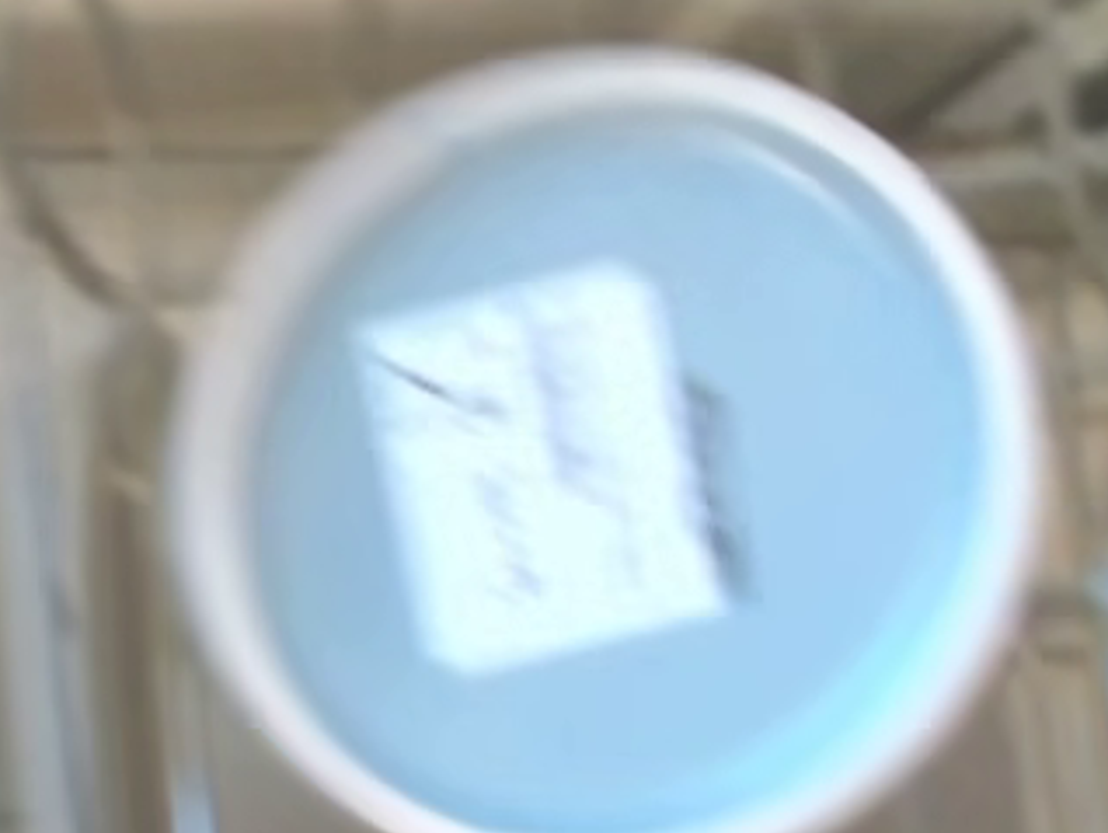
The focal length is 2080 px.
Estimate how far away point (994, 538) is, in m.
0.19
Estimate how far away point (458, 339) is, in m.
0.19
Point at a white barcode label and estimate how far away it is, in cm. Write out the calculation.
Pixel: (527, 409)
Opposite edges: (499, 292), (585, 648)
Span in the image = sqrt((585 - 499)^2 + (648 - 292)^2) = 366 px
Physical span: about 3.4 cm
Depth = focal length * physical span / span in the image = 2080 * 3.4 / 366 = 19.3 cm
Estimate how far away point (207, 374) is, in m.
0.19
